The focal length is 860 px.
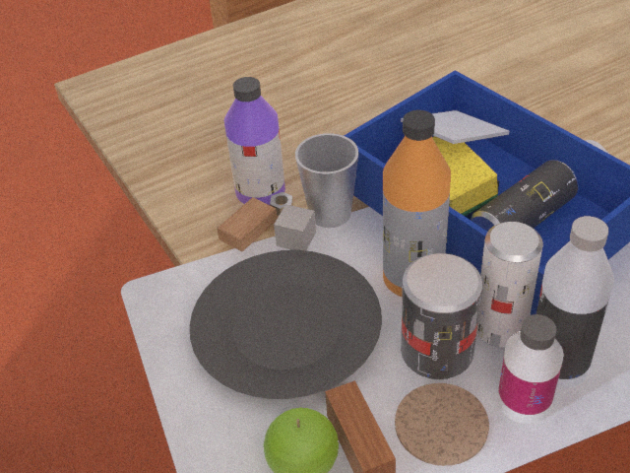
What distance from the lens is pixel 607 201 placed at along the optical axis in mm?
992

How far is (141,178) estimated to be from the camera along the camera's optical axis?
109.1 centimetres

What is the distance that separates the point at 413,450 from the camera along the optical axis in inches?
31.04

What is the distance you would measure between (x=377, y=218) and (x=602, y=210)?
0.265 m

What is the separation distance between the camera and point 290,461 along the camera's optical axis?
737 millimetres

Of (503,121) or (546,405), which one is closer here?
(546,405)

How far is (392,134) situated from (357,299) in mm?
250

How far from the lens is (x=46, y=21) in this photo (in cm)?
261.6

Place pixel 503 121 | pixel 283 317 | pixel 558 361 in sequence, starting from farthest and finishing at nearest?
pixel 503 121, pixel 283 317, pixel 558 361

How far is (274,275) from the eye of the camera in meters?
0.948

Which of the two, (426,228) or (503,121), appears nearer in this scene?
(426,228)

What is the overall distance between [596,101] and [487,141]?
0.589ft

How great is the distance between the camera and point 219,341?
34.84 inches

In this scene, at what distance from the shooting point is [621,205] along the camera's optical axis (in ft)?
2.957

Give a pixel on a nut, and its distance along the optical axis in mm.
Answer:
(281, 200), 1040 mm

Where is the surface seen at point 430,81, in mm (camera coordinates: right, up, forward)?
(163, 219, 1210)

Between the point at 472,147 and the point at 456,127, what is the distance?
0.101 meters

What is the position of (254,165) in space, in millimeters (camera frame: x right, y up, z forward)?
(-70, 82, 996)

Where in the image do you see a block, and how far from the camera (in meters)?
[358, 431], 0.764 meters

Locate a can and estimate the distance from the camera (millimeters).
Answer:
(507, 280), 796 millimeters

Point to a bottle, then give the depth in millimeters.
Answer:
(530,371), 752 millimeters
